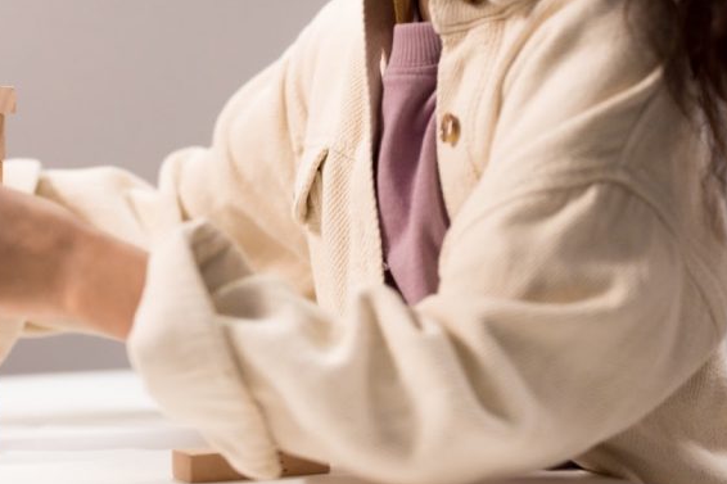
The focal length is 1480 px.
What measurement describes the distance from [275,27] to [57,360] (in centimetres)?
53

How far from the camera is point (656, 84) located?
0.84 meters

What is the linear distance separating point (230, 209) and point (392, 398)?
19.7 inches

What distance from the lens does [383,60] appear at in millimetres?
1024

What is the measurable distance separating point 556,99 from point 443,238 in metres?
0.15

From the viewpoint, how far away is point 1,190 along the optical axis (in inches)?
32.6

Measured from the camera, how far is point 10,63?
185 centimetres

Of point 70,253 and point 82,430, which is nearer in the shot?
point 70,253

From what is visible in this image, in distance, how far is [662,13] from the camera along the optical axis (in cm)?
87

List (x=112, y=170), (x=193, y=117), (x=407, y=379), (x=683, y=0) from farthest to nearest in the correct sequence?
(x=193, y=117) → (x=112, y=170) → (x=683, y=0) → (x=407, y=379)

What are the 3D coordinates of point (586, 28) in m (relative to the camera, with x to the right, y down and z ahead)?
(0.13, -0.12, 0.85)

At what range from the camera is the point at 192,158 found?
1268 mm

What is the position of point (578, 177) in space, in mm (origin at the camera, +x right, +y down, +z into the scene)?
(114, -34, 797)

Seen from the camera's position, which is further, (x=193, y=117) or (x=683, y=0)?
(x=193, y=117)

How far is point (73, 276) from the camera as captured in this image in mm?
809

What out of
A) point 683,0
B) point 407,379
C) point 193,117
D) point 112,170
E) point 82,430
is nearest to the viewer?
point 407,379

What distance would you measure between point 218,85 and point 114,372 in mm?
605

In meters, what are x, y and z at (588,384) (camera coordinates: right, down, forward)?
(0.12, 0.07, 0.79)

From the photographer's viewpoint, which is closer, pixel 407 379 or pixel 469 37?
pixel 407 379

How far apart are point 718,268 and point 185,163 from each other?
55 centimetres

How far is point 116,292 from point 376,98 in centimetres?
28

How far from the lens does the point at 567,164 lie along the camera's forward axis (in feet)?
2.61

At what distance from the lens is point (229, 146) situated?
1.22 metres
